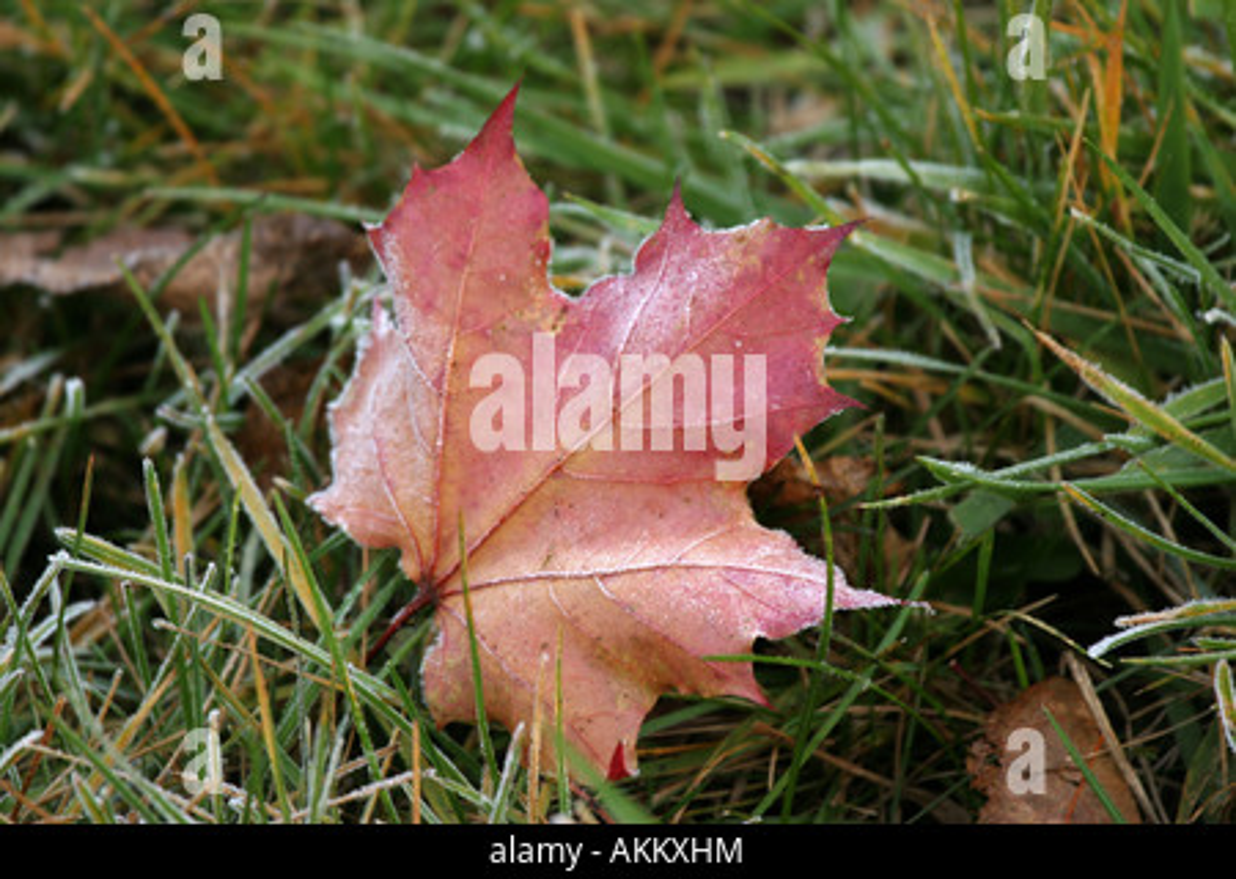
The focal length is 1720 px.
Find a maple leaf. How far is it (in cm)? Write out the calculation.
Pixel: (580, 454)
Endpoints: (515, 92), (630, 773)
Size in the image = √((630 − 515)² + (773 − 92)²) = 691 px
Real size ≈ 9.7 cm
Distance from the camera = focal length × real size / size in the image = 1720 × 9.7 / 691 = 24.1 cm
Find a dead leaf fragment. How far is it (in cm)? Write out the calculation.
Pixel: (1045, 762)
Endpoints: (987, 726), (1138, 819)
Size in the image = √((1138 − 987)² + (819 − 726)²) = 177 px
Real size ≈ 2.6 cm
Distance from the camera = focal length × real size / size in the image = 1720 × 2.6 / 177 = 25.3 cm
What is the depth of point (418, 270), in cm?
24.6
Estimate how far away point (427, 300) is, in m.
0.246
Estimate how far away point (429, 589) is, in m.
0.250
